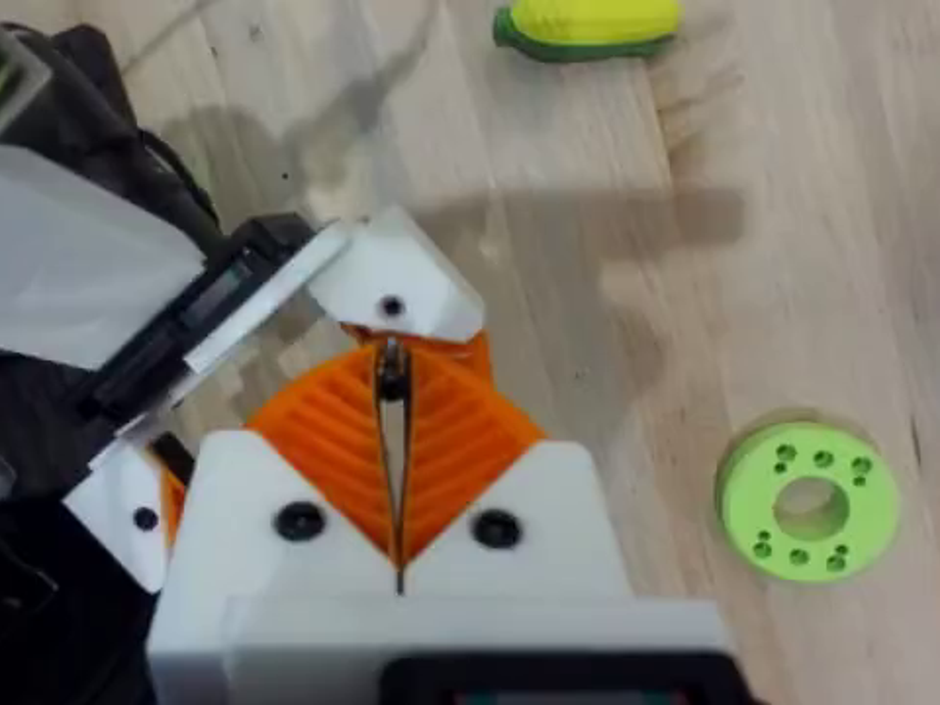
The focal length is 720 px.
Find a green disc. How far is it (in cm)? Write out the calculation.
Position in the image: (809, 547)
Edge pixels: (807, 422), (807, 580)
Apparent size = 580 - 422 = 158 px
Actual size ~ 9.0 cm
Depth = focal length * actual size / apparent size = 720 * 9.0 / 158 = 41.0 cm
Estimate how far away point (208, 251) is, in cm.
25.2
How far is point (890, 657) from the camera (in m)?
0.415
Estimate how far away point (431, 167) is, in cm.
41.0
